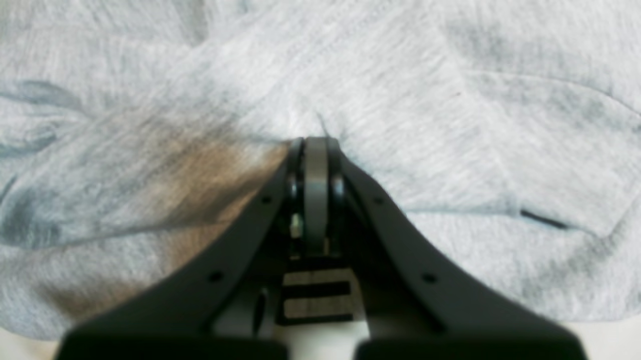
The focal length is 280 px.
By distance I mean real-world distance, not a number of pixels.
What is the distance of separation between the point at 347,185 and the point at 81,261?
119 mm

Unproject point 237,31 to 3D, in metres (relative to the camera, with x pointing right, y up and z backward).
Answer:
(-0.033, 0.058, -0.106)

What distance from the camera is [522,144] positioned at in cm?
11.2

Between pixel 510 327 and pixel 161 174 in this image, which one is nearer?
pixel 510 327

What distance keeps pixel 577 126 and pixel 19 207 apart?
0.236m

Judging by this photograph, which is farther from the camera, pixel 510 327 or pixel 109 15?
pixel 109 15

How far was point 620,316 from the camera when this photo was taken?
13.0 cm

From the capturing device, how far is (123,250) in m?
0.117

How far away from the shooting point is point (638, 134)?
0.117 meters

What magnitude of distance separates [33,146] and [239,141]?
83mm

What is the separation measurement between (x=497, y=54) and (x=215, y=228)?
139mm

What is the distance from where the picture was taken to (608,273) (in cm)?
12.5

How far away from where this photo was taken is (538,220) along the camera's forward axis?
0.123m

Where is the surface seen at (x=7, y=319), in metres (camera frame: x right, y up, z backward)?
(-0.136, -0.060, -0.115)

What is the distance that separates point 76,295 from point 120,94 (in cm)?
8.9

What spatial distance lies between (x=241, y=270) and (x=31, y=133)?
115 mm

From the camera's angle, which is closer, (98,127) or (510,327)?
(510,327)

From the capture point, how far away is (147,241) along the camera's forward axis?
117 mm

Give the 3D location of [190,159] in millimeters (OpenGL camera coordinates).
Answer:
(-52, 8, -110)

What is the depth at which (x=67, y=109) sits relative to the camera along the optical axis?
0.107 meters

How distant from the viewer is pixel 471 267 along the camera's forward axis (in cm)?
12.8
